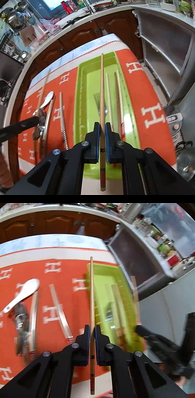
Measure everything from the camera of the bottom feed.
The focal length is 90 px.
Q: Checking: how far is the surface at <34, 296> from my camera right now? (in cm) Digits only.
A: 19.9
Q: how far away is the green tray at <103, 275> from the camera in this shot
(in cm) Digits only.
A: 32.1
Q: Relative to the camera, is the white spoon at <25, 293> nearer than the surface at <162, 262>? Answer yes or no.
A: Yes.
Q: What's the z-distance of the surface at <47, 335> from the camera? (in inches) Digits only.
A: 7.2
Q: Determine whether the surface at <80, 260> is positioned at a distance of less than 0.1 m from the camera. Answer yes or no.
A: No.
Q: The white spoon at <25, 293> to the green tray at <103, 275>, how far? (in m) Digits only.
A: 0.260
